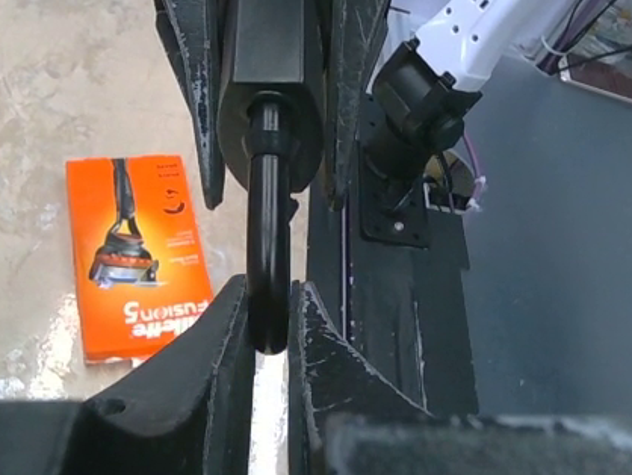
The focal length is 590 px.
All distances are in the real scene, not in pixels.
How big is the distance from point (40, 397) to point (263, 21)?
0.369m

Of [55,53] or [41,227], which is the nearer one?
[41,227]

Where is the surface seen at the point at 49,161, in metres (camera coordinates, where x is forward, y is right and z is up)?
(0.514, -0.237, 0.068)

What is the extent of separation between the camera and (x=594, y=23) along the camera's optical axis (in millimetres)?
841

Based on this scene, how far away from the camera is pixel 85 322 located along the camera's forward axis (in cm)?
42.6

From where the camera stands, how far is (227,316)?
0.115m

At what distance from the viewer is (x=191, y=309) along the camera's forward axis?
1.502 ft

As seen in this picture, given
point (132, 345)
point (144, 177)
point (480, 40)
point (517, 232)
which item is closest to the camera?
point (132, 345)

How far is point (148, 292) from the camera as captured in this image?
0.454 metres

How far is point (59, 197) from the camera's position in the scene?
499 millimetres

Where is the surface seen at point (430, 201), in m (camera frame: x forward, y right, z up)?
(0.616, 0.118, 0.038)

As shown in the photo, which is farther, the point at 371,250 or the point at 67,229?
the point at 371,250

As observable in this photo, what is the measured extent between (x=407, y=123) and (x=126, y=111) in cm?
27.4

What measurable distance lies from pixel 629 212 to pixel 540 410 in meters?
0.314

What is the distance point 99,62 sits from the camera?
0.592 meters

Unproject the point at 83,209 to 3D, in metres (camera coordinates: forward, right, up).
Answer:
(0.473, -0.188, 0.023)

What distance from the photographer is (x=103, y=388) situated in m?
0.081

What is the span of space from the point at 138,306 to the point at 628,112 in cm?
73.0

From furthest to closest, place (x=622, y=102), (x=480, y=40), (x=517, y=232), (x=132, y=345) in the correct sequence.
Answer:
(x=622, y=102)
(x=517, y=232)
(x=480, y=40)
(x=132, y=345)

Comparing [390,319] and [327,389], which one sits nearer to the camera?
[327,389]

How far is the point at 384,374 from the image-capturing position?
8.8 cm

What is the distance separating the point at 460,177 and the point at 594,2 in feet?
1.131

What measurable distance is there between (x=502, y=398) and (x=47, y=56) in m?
0.540
